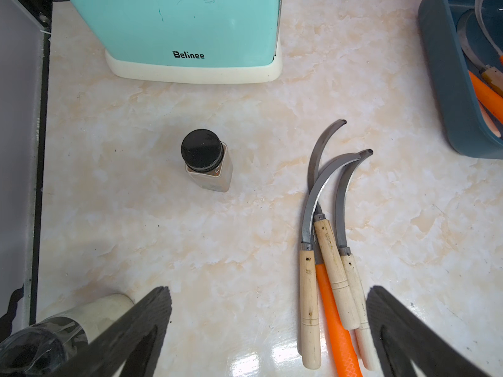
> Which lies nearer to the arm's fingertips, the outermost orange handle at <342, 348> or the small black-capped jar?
The small black-capped jar
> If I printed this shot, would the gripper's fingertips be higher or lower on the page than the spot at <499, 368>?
Higher
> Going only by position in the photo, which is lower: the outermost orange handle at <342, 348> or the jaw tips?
The outermost orange handle at <342, 348>
